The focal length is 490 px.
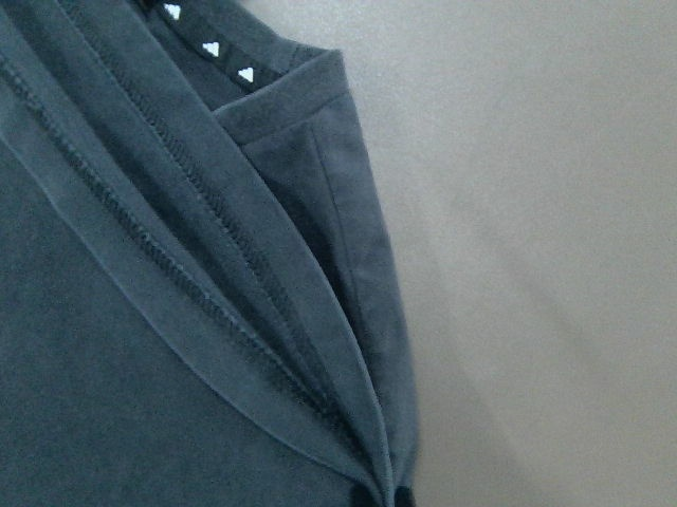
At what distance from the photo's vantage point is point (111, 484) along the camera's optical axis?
0.533 ft

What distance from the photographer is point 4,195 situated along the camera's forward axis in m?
0.180

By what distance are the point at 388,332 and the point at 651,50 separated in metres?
0.136

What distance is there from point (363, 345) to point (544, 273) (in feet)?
0.215

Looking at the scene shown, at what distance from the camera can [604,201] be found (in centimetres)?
16.6

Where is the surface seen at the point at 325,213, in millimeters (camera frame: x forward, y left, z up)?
(165, 5, 13)

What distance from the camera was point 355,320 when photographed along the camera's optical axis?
161 millimetres

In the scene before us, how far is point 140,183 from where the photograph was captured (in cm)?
17.0

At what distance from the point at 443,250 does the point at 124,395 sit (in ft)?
0.396

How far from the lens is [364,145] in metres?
0.171

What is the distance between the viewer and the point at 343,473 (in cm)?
15.6

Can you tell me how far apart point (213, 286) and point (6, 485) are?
0.321 ft

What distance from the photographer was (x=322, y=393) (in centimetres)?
15.7

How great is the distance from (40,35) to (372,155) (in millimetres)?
131

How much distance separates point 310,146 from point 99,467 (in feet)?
0.425

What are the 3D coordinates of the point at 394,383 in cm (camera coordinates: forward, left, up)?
(15.9, -1.8, -4.3)

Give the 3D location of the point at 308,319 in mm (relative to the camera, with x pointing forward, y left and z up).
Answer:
(159, 10, -22)

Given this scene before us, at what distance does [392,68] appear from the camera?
7.05 inches
